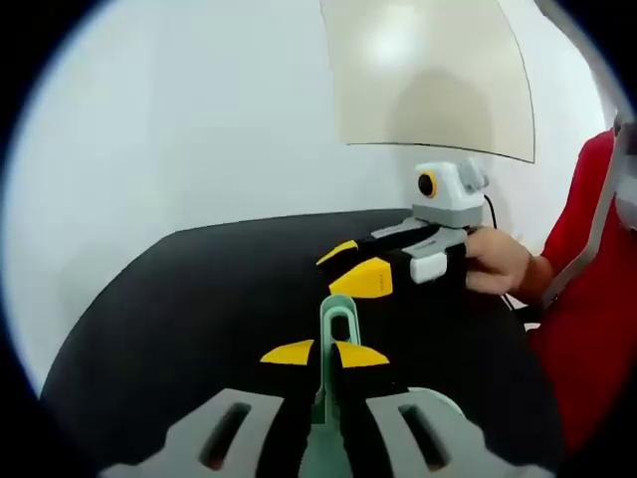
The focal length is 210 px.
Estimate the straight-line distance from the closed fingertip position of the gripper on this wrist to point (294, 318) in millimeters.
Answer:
86

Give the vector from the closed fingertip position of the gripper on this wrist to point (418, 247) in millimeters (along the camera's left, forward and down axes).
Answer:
(-82, 40, -48)

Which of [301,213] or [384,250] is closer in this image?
[384,250]

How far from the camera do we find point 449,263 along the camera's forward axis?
6.23 inches

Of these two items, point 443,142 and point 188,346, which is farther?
point 443,142

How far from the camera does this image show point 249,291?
0.812ft

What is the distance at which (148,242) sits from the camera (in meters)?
0.44

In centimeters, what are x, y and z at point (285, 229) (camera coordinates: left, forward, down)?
(7.6, 41.0, -3.0)

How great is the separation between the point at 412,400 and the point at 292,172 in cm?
44.8

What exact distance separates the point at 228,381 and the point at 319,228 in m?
0.31

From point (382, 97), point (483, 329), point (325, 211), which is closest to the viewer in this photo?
point (483, 329)

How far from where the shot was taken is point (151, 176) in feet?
1.41

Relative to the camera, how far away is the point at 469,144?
36.7 centimetres

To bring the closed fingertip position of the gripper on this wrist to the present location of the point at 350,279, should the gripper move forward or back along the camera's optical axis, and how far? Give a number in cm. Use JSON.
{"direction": "forward", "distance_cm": 2.8}

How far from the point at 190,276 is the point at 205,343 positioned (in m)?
0.15

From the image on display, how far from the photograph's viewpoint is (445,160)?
398mm

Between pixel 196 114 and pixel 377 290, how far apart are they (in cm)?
52.6

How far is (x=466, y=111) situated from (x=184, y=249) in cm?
70.8

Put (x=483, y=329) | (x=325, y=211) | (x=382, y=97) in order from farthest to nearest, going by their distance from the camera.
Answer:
(x=325, y=211), (x=382, y=97), (x=483, y=329)

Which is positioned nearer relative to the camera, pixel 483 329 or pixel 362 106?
pixel 483 329

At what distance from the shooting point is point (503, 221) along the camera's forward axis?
44.3 centimetres

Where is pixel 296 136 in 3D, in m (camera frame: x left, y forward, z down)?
(0.057, 0.395, -0.224)

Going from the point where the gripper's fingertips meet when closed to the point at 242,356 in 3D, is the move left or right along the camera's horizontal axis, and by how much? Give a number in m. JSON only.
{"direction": "left", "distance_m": 0.071}

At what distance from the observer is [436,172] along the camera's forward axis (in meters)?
0.17

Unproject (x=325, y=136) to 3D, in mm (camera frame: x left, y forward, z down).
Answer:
(-5, 393, -222)

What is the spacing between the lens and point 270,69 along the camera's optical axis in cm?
31.4

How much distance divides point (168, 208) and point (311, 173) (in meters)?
0.43
